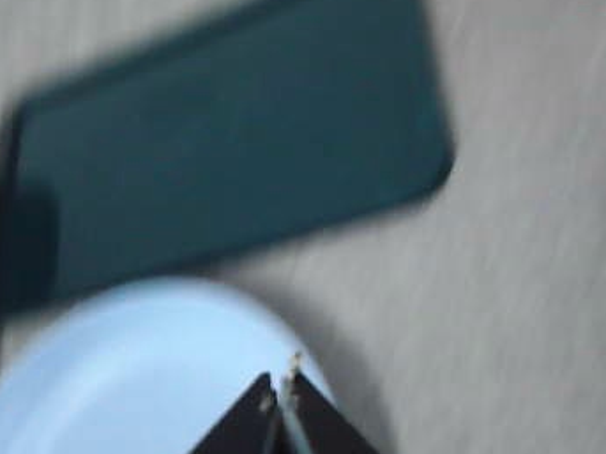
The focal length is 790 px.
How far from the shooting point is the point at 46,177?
45.0cm

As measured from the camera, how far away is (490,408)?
0.28 m

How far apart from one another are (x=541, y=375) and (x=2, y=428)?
242 mm

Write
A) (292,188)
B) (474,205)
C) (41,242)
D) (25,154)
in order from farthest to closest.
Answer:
(25,154), (41,242), (292,188), (474,205)

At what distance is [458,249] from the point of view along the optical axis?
0.32m

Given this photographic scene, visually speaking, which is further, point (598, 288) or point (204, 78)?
point (204, 78)

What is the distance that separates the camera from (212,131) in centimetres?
40.2

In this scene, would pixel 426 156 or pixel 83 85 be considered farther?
pixel 83 85

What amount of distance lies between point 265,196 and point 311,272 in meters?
0.05

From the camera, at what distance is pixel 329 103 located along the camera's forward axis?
0.38 meters

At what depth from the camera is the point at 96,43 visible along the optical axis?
1.601 feet

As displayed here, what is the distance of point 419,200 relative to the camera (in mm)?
333

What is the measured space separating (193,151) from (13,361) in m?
0.14

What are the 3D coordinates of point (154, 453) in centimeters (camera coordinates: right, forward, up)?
(-6.5, 34.4, -9.9)

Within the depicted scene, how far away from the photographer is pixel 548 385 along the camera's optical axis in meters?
0.28

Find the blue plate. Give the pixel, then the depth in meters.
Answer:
[110, 412], 0.364 meters

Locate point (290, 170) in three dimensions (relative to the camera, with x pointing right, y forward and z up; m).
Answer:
(-0.006, 0.368, 0.026)

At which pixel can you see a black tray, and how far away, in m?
[225, 145], 0.394 m

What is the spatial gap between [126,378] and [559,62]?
23.5 centimetres
